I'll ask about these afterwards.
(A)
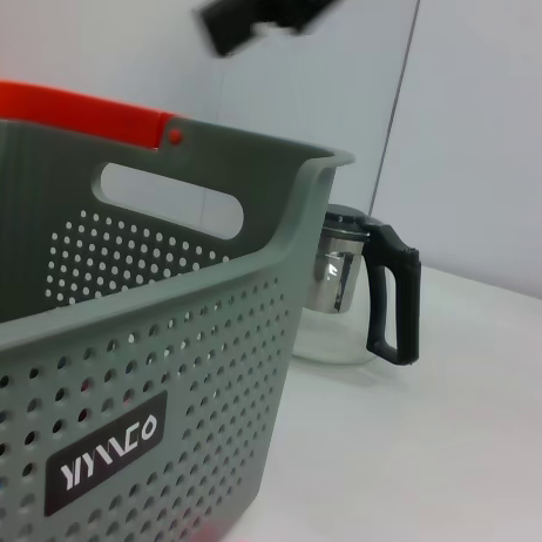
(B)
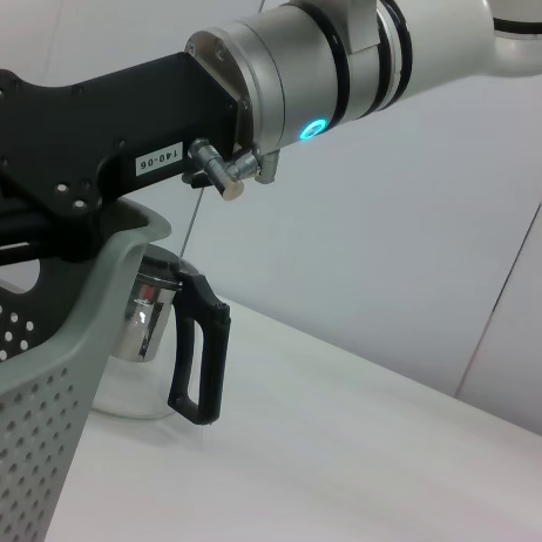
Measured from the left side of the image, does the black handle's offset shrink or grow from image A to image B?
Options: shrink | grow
shrink

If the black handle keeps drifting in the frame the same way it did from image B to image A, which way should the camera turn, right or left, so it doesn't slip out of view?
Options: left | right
right

